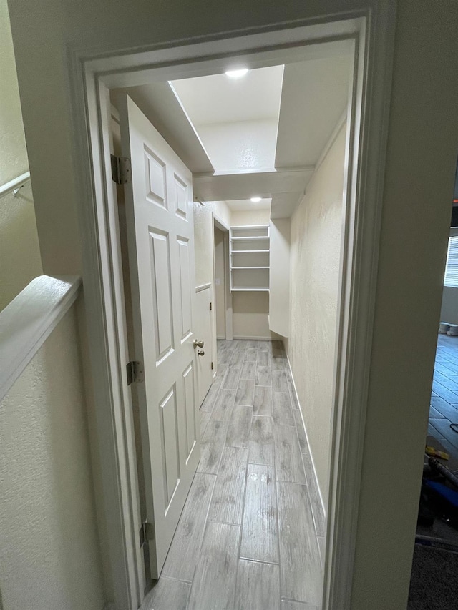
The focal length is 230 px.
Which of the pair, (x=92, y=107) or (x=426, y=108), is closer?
(x=426, y=108)

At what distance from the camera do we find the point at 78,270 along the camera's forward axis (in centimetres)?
83

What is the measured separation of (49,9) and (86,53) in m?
0.17

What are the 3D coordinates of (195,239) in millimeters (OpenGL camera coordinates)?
(-322, 630, -2258)

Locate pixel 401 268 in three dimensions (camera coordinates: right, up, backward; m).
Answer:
(0.49, 0.10, -0.66)

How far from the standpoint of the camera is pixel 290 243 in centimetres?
353

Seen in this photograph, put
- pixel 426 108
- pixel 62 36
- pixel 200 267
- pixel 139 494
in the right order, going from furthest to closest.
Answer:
pixel 200 267, pixel 139 494, pixel 62 36, pixel 426 108

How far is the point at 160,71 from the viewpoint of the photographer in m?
0.75

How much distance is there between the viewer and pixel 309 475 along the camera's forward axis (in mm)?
1676

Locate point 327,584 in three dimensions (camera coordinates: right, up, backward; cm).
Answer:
(38, -107, -89)

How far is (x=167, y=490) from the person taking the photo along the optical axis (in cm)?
122

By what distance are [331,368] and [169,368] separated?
88cm

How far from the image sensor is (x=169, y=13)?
2.14 feet

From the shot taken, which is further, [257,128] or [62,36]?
[257,128]

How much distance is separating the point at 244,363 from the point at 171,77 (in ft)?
11.0

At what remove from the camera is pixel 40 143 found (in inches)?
30.6

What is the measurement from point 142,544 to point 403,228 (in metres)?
1.62

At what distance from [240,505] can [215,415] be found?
3.10 ft

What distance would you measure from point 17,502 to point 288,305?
3.44m

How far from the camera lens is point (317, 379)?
162 centimetres

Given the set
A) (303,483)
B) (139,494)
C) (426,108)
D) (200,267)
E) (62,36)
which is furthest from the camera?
(200,267)

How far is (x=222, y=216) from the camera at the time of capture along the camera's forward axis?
368cm
